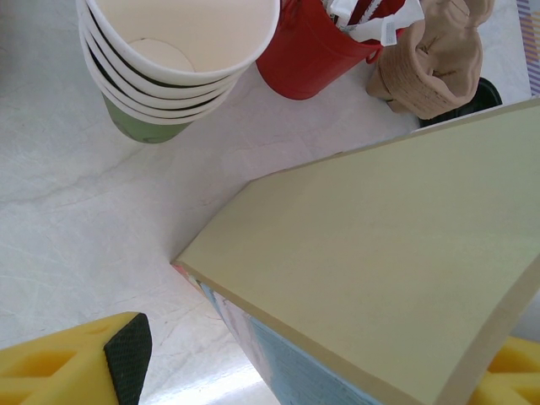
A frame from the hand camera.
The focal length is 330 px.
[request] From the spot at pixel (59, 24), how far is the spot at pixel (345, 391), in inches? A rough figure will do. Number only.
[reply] 13
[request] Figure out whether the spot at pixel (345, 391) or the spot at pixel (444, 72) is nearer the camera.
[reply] spot at pixel (345, 391)
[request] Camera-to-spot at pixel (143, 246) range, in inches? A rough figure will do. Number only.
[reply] 11
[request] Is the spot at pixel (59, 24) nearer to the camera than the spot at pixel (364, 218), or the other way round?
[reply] spot at pixel (364, 218)
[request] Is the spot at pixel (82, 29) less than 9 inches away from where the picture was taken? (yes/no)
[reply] yes
